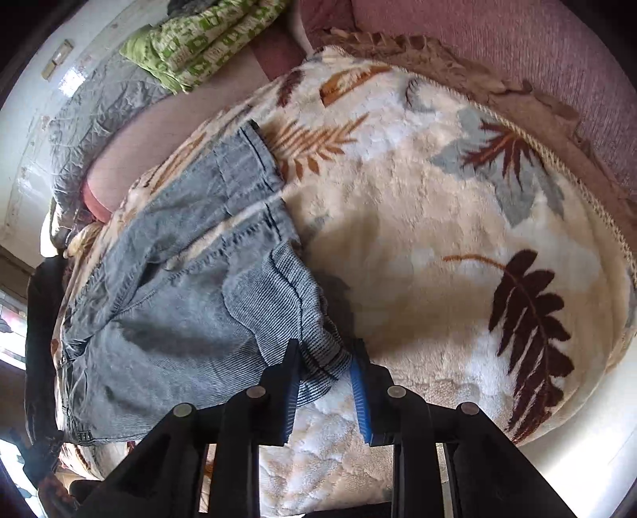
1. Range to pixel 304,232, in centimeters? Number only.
18.0
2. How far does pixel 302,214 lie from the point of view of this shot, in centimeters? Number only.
19.1
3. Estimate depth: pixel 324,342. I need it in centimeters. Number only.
11.6
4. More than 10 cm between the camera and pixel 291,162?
Yes
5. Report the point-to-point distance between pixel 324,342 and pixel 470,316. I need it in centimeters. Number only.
8.0
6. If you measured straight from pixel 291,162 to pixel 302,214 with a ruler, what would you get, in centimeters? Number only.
8.3
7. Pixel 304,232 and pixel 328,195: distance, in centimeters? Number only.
3.9
